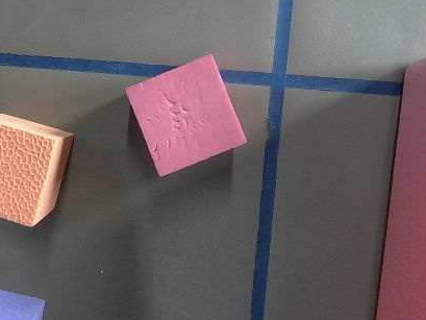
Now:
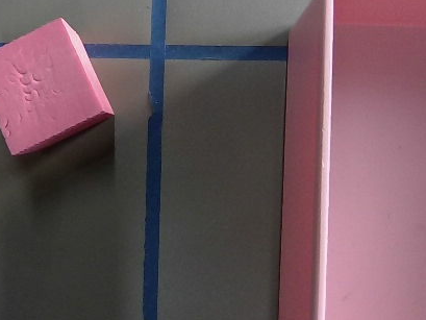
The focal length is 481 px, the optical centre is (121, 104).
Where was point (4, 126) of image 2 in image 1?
[153, 150]
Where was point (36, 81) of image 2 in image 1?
[185, 111]
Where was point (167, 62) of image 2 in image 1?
[286, 90]
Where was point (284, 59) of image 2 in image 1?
[398, 95]
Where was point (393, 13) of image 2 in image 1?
out of view
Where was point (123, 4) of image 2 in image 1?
[248, 33]
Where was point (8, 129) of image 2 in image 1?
[157, 153]
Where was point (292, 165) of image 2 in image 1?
[406, 196]
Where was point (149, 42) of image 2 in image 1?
[271, 70]
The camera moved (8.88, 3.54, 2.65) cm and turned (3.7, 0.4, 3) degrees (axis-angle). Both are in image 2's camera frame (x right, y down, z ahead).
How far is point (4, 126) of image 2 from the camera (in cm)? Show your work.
Match in image 1: (153, 150)
Lens distortion: small
Without the rotation = (153, 150) rotated by (-3.7, -0.4, -3) degrees = (153, 180)
Shift in x = 153 - 4 = 149 px
Pixels from centre = 153 - 121 = 32 px
Depth = (focal length * move right - pixels from centre * move ahead) / shift = (481 * 8.88 - 32 * 2.65) / 149 = (4271.28 - 84.8) / 149 = 4186.48 / 149 = 28.1 cm
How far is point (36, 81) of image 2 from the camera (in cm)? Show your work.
Match in image 1: (185, 111)
Lens distortion: small
Without the rotation = (185, 111) rotated by (-3.7, -0.4, -3) degrees = (183, 139)
Shift in x = 183 - 36 = 147 px
Pixels from centre = 183 - 121 = 62 px
Depth = (focal length * move right - pixels from centre * move ahead) / shift = (481 * 8.88 - 62 * 2.65) / 147 = (4271.28 - 164.3) / 147 = 4106.98 / 147 = 27.9 cm
